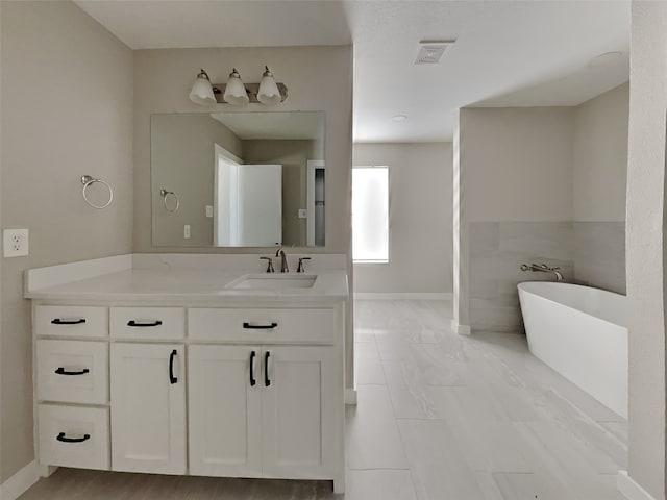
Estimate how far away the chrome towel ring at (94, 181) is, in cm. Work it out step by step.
Edges: (97, 177), (97, 209)
Real span ≈ 16.9 cm
Span in the image = 209 - 177 = 32 px
Focal length ≈ 390 px
Distance from the camera = focal length × real span / span in the image = 390 × 16.9 / 32 = 206.0 cm
